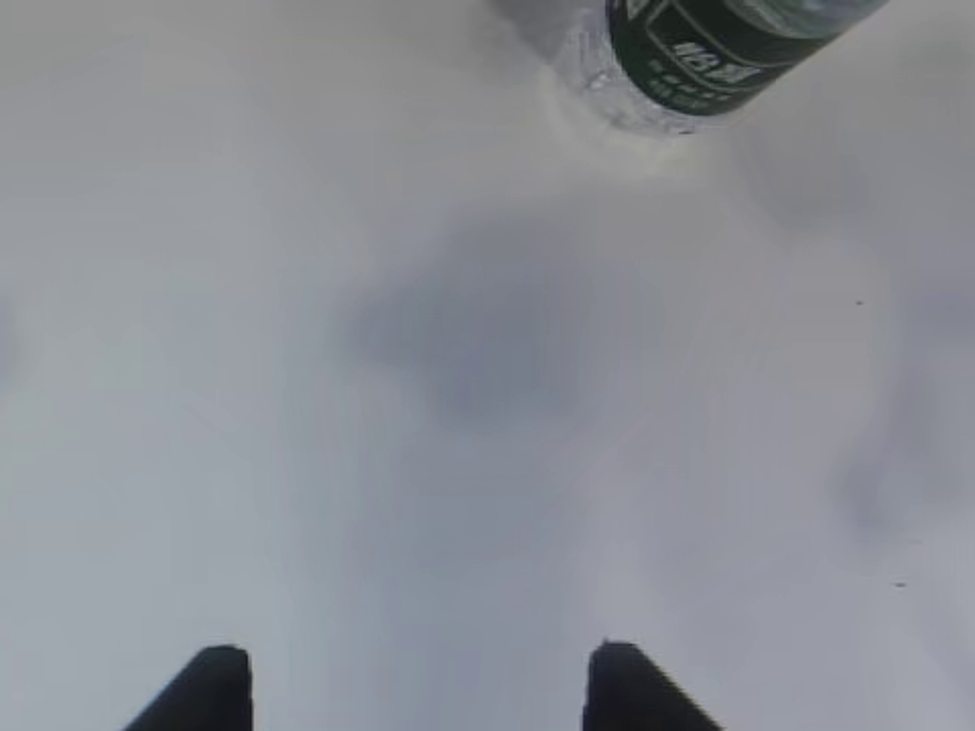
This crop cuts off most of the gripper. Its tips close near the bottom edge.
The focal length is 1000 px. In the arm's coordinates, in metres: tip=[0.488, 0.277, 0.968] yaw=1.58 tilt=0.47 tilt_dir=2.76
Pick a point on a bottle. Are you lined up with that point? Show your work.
Bottle: pixel (661, 65)
Where the gripper would land: (297, 592)
Error right in the picture ≈ 0.098 m
Error up in the picture ≈ 0.153 m
Picture right, in the arm's axes = (cos(yaw), sin(yaw)) = (cos(1.58), sin(1.58)) = (-0.009, 1.000)
Picture up, in the arm's axes = (-sin(yaw), cos(yaw)) = (-1.000, -0.009)
Move = error right · picture right + error up · picture up = 0.098 · (-0.009, 1.000) + 0.153 · (-1.000, -0.009) = (-0.154, 0.097) m
Target = tip + move = (0.488, 0.277) + (-0.154, 0.097) = (0.334, 0.374) m
Length of the move = √((-0.154)² + 0.097²) = 0.182 m
Lined up (within 0.02 m)? 0.182 ≥ 0.02, so no
